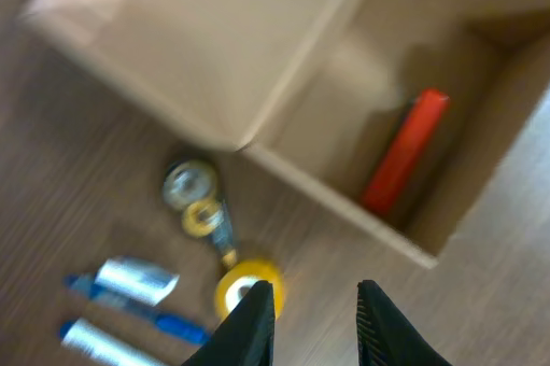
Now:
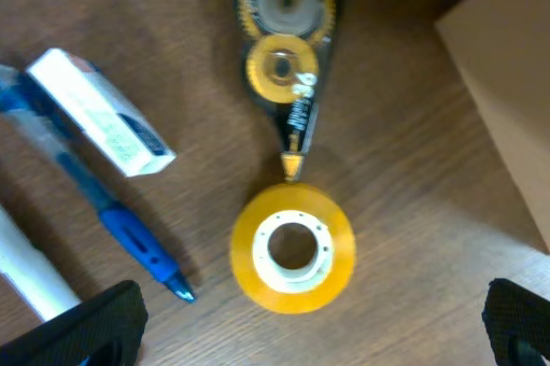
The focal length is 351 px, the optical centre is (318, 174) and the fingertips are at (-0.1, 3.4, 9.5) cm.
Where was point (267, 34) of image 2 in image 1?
[188, 205]
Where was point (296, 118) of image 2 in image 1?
[219, 237]
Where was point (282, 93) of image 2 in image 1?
[208, 228]
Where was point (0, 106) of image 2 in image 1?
[91, 296]
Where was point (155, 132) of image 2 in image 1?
[162, 273]
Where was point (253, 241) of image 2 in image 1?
[226, 304]
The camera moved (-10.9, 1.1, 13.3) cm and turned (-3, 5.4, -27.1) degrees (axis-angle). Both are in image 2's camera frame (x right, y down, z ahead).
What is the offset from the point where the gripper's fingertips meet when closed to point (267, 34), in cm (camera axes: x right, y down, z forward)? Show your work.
Match in image 1: (188, 205)
Lens distortion: small
Corrected for the turn = (188, 205) rotated by (3, -5.4, 27.1) degrees = (154, 115)
Disparity in x = 154 - 267 = -113 px
Pixels from centre = 154 - 318 = -164 px
Depth = (focal length · move right - pixels from centre · move ahead) / disparity = (351 · (-10.9) - (-164) · 13.3) / (-113) = (-3825.9 - (-2181.2)) / (-113) = -1644.7 / (-113) = 14.6 cm
Right of the camera = (x - centre x) · depth / focal length = (267 - 318) · 14.6 / 351 = -2.1 cm
Down from the camera = (y - centre y) · depth / focal length = (34 - 174) · 14.6 / 351 = -5.8 cm
From the fingertips = (right, down, depth) - fingertips = (-2.1, -5.8, 14.6) - (-0.1, 3.4, 9.5) = (-2.0, -9.2, 5.1) cm
Would closing now pinch that exact spot? no
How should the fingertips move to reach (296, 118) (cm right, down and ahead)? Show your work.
Match in image 1: (219, 237)
Lens distortion: small
Corrected for the turn = (219, 237) rotated by (3, -5.4, 27.1) degrees = (170, 159)
Disparity in x = 170 - 296 = -126 px
Pixels from centre = 170 - 318 = -148 px
Depth = (focal length · move right - pixels from centre · move ahead) / disparity = (351 · (-10.9) - (-148) · 13.3) / (-126) = (-3825.9 - (-1968.4)) / (-126) = -1857.5 / (-126) = 14.7 cm
Right of the camera = (x - centre x) · depth / focal length = (296 - 318) · 14.7 / 351 = -0.9 cm
Down from the camera = (y - centre y) · depth / focal length = (118 - 174) · 14.7 / 351 = -2.3 cm
From the fingertips = (right, down, depth) - fingertips = (-0.9, -2.3, 14.7) - (-0.1, 3.4, 9.5) = (-0.8, -5.7, 5.2) cm
Would closing now pinch that exact spot? no
